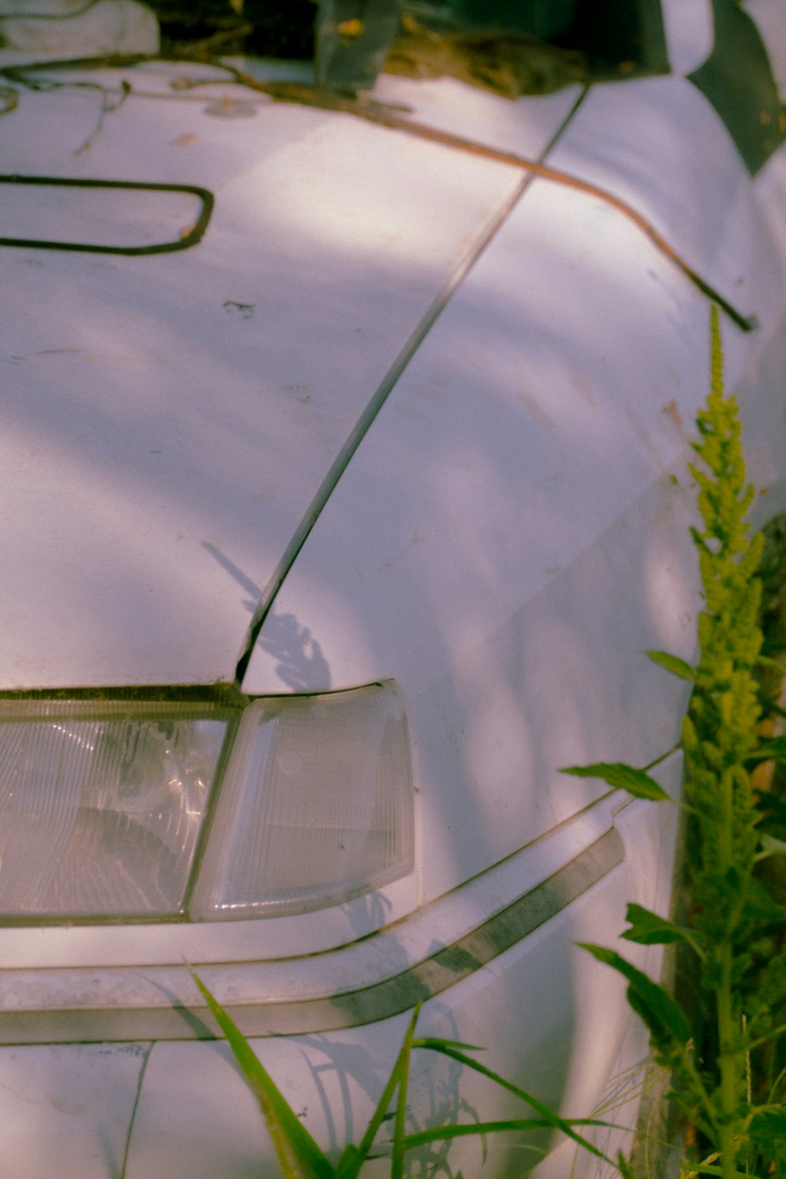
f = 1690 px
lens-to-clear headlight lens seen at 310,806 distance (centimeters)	112
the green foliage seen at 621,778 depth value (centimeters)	113
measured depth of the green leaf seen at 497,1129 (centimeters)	110
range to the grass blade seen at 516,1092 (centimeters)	111
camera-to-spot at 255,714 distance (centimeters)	111
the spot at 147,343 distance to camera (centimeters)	130
